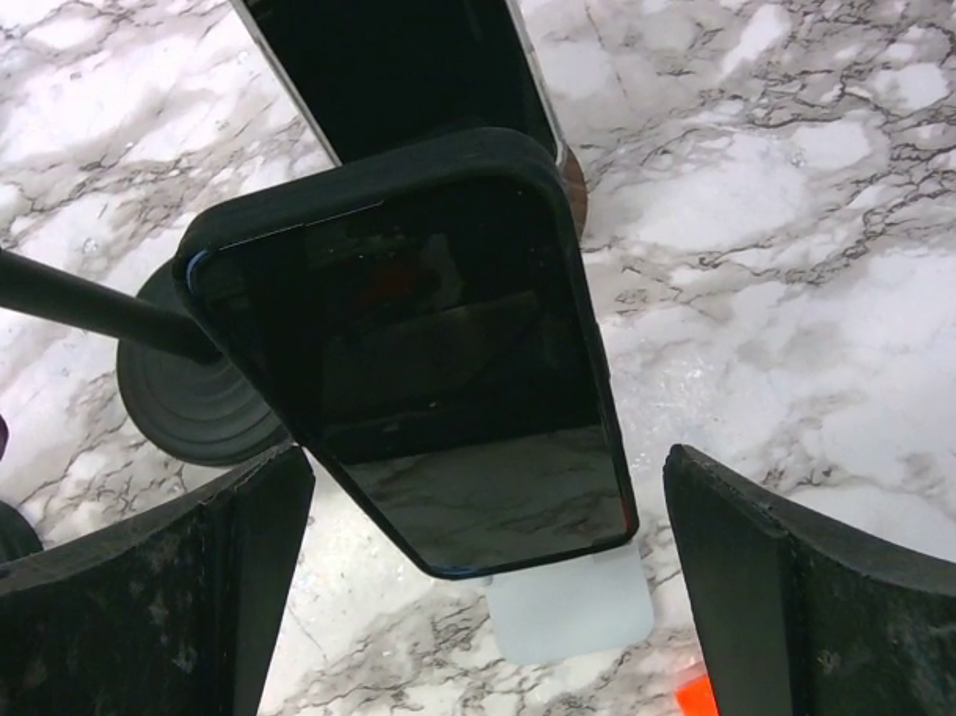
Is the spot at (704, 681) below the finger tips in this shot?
Yes

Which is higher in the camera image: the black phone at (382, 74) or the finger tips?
The black phone at (382, 74)

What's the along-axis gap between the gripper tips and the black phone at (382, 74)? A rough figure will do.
About 113 mm

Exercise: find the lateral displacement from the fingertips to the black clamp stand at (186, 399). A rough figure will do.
Left 144 mm

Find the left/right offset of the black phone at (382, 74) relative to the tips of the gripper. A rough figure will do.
Left 32 mm

